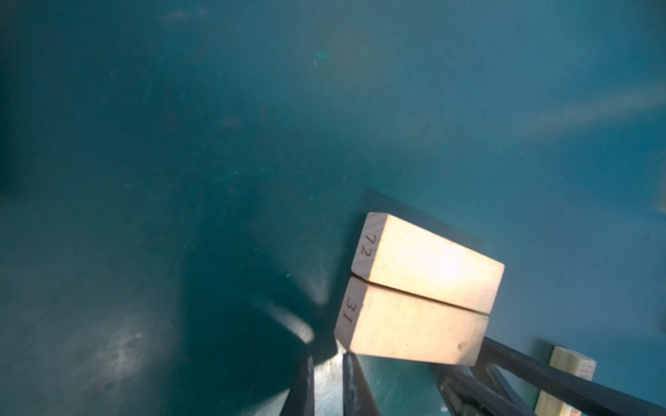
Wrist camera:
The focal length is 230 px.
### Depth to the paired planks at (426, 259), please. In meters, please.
Depth: 0.094 meters.

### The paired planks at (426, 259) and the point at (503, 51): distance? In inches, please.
They're about 4.3 inches apart.

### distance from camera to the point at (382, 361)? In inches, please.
The camera is 4.3 inches from the point at (382, 361).

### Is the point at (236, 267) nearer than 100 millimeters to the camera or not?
Yes

